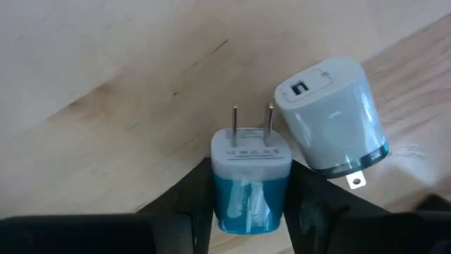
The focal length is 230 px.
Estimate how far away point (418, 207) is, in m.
0.136
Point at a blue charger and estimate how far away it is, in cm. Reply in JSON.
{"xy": [251, 185], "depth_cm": 8.2}
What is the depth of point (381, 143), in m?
0.081
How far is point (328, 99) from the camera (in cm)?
7.3
